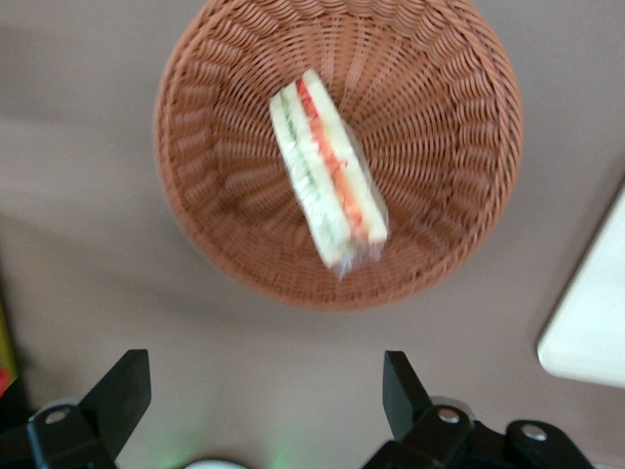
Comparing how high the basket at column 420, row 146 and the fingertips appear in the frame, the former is higher.
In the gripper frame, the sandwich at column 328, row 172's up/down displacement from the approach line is 0.07m up.
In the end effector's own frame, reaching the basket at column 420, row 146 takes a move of 0.12m right, 0.09m up and 0.20m forward.
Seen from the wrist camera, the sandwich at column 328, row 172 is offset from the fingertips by 0.03m right.
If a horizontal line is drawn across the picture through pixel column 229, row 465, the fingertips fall above it.
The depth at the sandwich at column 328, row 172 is 0.29m.
